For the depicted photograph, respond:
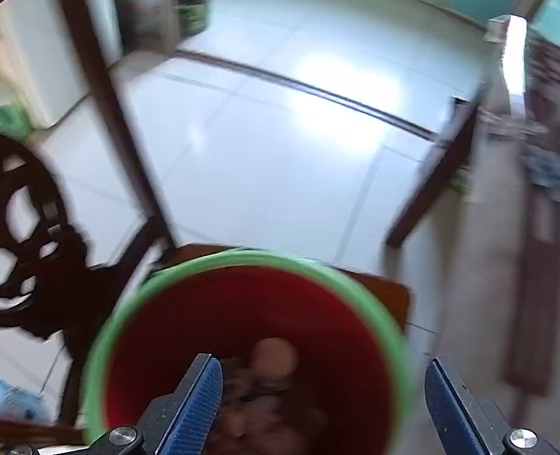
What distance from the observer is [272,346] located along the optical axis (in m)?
0.412

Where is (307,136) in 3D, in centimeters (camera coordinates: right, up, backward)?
(9.2, 32.2, -131.0)

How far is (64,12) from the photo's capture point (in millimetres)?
267

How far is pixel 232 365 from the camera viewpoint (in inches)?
16.44

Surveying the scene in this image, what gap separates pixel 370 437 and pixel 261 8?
205.6 centimetres

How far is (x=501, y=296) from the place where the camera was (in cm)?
22.1

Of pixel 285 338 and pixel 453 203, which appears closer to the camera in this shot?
pixel 285 338

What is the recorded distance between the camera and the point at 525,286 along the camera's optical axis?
0.223m

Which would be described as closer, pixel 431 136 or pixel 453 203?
pixel 453 203

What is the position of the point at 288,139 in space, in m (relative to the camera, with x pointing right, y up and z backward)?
(0.028, 0.308, -1.295)

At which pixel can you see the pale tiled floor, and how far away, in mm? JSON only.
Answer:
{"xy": [287, 94], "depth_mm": 1423}

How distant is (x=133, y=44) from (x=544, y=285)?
71.95 inches

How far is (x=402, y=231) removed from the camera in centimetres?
103.0

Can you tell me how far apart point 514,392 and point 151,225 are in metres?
0.487

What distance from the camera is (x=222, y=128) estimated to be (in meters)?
1.300

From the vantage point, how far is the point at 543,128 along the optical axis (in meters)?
0.321

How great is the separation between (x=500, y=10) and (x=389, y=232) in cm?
194.7

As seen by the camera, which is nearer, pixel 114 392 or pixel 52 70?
pixel 114 392
